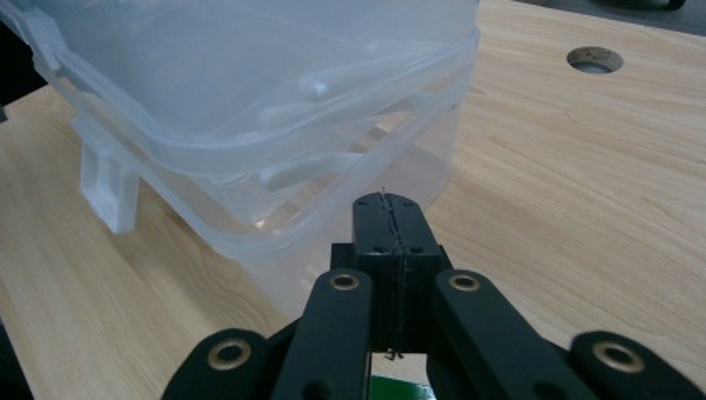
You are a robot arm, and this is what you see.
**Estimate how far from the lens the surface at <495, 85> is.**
13.9 inches

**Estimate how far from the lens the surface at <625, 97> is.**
12.6 inches

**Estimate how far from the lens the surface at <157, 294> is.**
10.0 inches

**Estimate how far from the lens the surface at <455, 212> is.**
10.5 inches

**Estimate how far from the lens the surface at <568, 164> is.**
11.1 inches

